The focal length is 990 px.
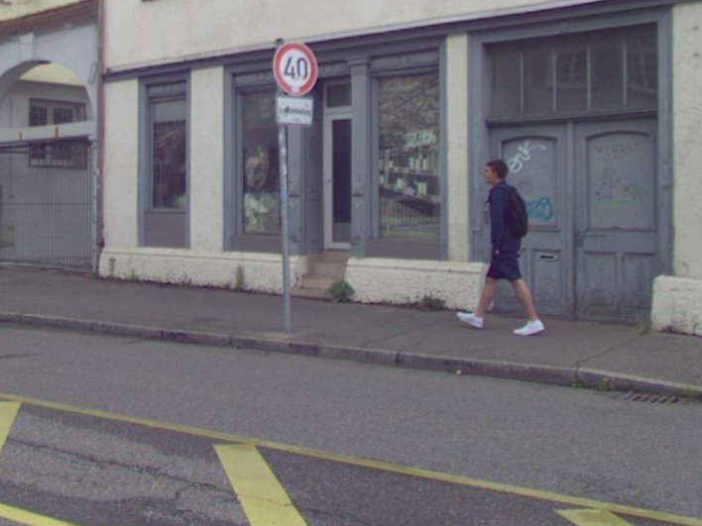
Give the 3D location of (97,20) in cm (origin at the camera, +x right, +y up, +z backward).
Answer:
(-451, 423, -1707)

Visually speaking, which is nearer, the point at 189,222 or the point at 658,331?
the point at 658,331

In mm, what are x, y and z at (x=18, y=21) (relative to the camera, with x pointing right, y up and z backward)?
(-6669, 4728, -18895)

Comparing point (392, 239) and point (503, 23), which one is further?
point (392, 239)

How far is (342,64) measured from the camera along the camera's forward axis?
1412 cm

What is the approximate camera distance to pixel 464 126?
13015mm

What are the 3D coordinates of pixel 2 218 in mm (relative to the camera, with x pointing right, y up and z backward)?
(-7469, 885, -20399)

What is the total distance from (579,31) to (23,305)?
809 centimetres

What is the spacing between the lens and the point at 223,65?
1530cm

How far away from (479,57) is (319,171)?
3148 millimetres

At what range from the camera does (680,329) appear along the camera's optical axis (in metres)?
11.4

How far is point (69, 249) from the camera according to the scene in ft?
72.4

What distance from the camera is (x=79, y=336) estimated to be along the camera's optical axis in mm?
11587

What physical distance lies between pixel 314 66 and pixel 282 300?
13.7 ft

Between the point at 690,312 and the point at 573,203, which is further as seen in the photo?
the point at 573,203

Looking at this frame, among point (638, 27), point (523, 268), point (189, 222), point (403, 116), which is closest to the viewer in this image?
point (523, 268)

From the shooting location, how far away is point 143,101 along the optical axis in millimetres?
16447

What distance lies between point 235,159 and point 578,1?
570cm

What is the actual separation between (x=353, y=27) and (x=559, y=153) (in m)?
3.34

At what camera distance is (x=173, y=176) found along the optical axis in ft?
53.4

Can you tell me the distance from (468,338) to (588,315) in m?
2.07

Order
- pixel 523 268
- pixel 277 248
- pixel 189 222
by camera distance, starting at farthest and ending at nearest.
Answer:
pixel 189 222 → pixel 277 248 → pixel 523 268

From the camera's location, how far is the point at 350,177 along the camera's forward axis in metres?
14.9
